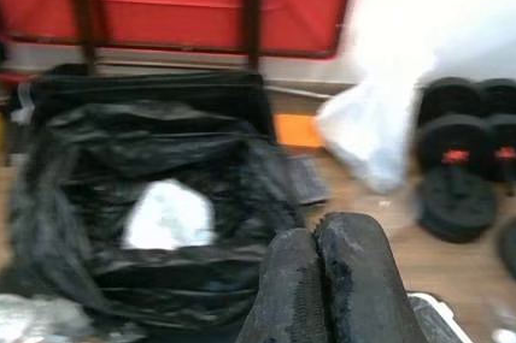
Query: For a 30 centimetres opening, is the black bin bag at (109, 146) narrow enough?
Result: No
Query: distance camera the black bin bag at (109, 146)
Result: That's 37.8 inches.
